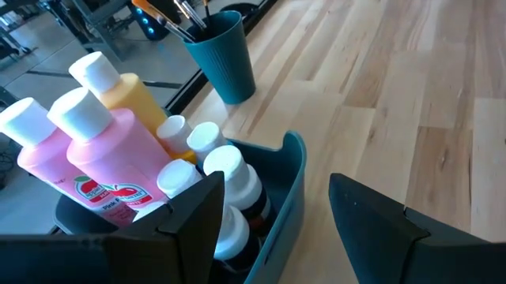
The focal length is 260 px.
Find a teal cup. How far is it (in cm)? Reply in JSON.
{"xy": [220, 54], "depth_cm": 31.1}
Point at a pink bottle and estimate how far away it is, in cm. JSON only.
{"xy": [116, 152], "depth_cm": 15.6}
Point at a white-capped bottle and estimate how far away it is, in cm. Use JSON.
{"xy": [247, 197], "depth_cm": 17.9}
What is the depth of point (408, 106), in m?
0.280
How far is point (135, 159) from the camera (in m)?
0.167
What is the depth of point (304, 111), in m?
0.325
